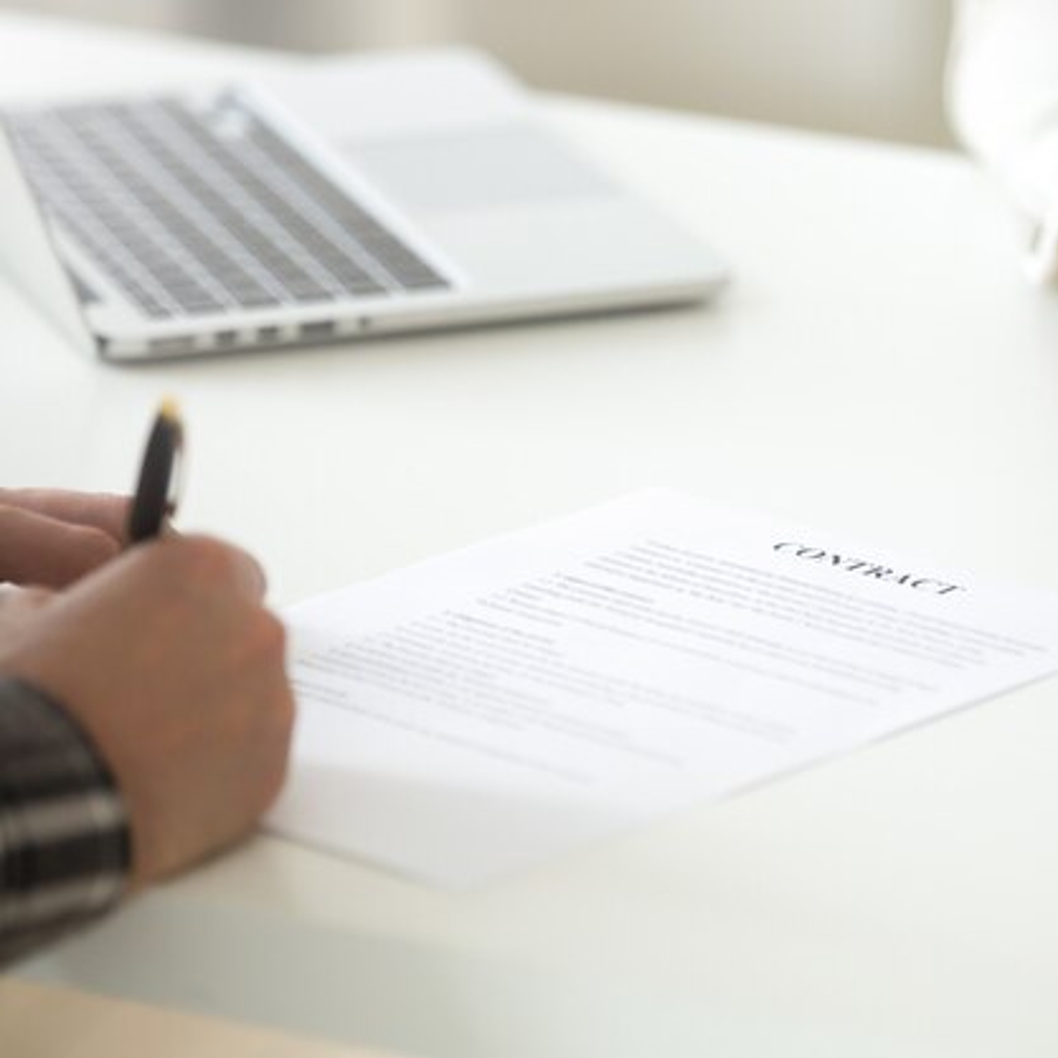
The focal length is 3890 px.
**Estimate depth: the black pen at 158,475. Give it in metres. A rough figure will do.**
Around 1.2 m.

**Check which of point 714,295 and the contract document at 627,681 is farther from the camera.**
Point 714,295 is further.

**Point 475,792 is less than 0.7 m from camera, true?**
No

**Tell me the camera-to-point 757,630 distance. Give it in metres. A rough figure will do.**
Point 757,630 sits about 1.3 m away.

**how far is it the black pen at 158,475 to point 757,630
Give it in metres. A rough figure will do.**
It comes to 0.2 m.

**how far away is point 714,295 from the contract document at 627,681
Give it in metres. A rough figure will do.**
Close to 0.5 m.

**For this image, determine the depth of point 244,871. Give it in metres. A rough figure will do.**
It's 1.2 m away.

